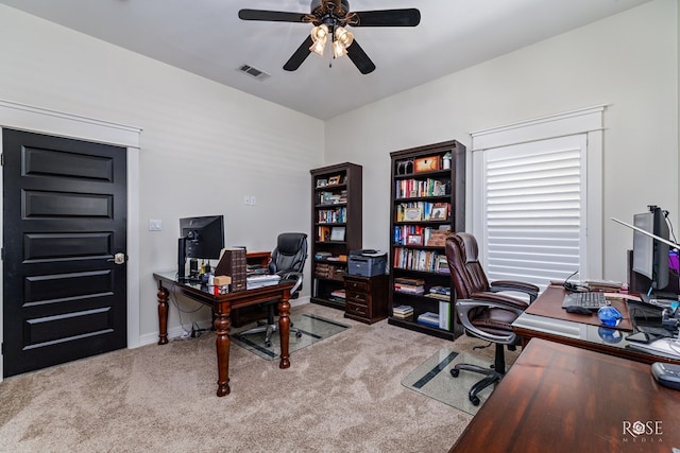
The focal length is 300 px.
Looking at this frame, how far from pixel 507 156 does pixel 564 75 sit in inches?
31.9

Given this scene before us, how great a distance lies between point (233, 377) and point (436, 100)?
3540 millimetres

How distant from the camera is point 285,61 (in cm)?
322

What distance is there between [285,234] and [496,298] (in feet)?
7.43

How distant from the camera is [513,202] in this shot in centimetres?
305

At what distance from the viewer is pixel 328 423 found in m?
1.82

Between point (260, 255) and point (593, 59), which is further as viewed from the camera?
point (260, 255)

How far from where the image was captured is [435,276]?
3.53 metres

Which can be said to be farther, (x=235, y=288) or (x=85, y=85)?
(x=85, y=85)

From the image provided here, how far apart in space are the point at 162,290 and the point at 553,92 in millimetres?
4159

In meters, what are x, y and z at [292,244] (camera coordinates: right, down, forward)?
(-0.52, 0.20, 3.34)

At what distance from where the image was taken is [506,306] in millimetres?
1912

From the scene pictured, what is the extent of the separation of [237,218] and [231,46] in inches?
74.3

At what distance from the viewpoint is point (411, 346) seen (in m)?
2.94

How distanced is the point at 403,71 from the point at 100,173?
10.6ft

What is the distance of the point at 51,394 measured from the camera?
215 centimetres

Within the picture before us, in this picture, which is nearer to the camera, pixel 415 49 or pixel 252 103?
pixel 415 49

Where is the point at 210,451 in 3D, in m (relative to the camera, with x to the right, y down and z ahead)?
(-0.68, 1.19, 1.61)

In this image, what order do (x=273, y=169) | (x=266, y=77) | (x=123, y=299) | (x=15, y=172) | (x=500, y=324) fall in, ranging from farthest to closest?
1. (x=273, y=169)
2. (x=266, y=77)
3. (x=123, y=299)
4. (x=15, y=172)
5. (x=500, y=324)

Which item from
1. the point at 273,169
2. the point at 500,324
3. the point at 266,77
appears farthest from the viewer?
the point at 273,169

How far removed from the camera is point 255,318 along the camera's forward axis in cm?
369

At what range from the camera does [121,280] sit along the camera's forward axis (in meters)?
2.93

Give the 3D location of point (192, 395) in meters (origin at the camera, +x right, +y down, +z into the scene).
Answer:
(-1.03, 1.18, 2.12)
